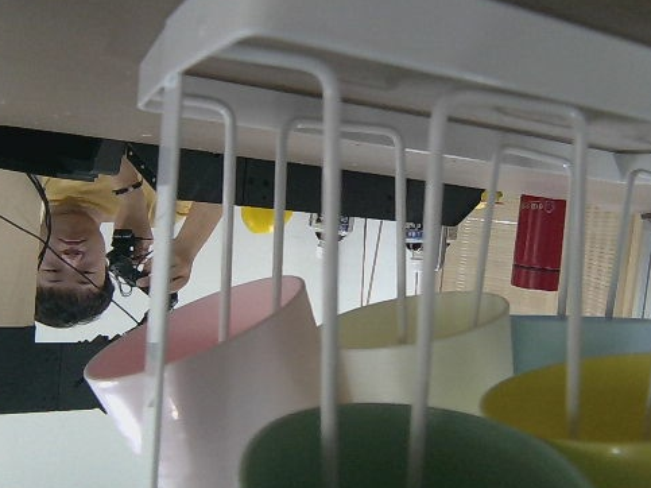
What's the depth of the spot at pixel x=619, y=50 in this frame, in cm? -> Roughly 11.5 cm.
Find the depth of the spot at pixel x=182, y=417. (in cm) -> Depth: 17.5 cm.
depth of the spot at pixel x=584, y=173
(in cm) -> Close to 15.1 cm.
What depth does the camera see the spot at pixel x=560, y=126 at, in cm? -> 23.8 cm, roughly.
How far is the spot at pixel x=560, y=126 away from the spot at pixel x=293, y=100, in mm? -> 103 mm or so.
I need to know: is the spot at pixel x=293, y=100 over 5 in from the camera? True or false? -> true
